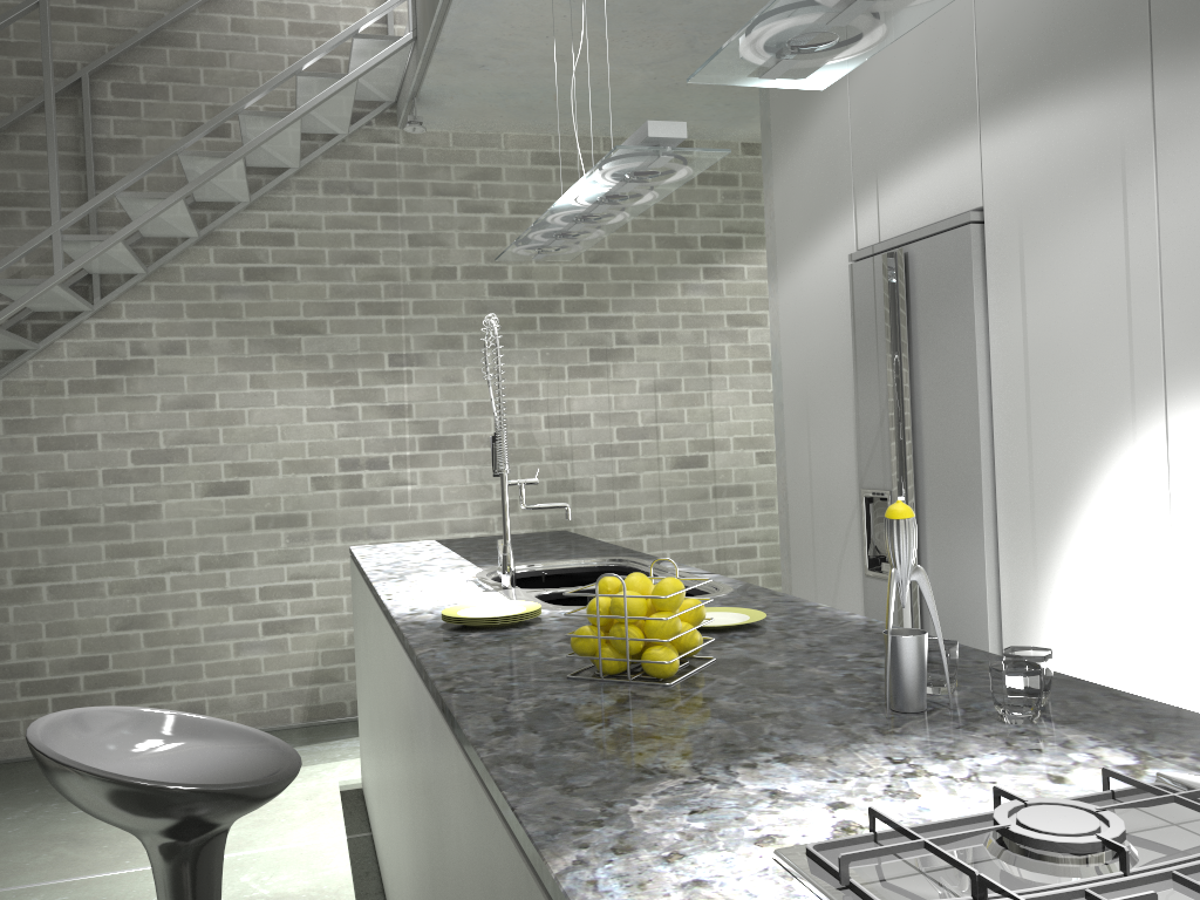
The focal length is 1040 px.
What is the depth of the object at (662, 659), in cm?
165.8
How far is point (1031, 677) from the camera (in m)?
1.399
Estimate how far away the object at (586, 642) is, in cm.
171.5
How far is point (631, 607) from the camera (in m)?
1.661
